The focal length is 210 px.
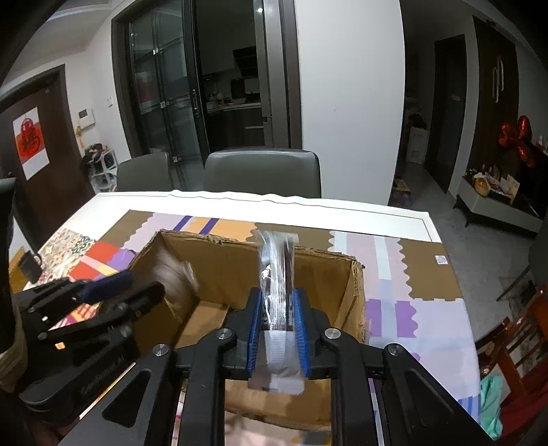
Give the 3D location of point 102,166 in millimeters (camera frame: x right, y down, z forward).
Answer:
(-1681, -668, 1435)

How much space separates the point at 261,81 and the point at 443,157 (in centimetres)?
243.4

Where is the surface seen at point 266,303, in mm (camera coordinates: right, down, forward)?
(-5, 35, 107)

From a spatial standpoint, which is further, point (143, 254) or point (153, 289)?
point (143, 254)

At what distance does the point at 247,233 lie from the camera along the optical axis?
46.3 cm

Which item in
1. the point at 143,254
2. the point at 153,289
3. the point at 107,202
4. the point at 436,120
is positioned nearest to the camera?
the point at 153,289

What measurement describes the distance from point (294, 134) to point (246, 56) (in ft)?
8.538

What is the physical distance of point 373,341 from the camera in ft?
0.828

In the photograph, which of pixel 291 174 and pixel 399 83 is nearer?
pixel 291 174

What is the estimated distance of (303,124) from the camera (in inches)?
43.21

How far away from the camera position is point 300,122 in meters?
1.099

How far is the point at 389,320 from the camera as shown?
274mm

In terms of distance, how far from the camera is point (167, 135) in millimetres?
1448

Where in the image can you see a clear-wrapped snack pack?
[275, 274]

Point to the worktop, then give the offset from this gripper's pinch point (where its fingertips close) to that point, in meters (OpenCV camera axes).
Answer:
(308, 205), offset (0.079, -0.115, 0.405)

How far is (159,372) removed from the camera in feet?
0.165

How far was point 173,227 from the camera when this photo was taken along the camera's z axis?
50.4 cm

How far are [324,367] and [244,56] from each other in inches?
147.43

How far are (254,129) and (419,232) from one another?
312.5 cm
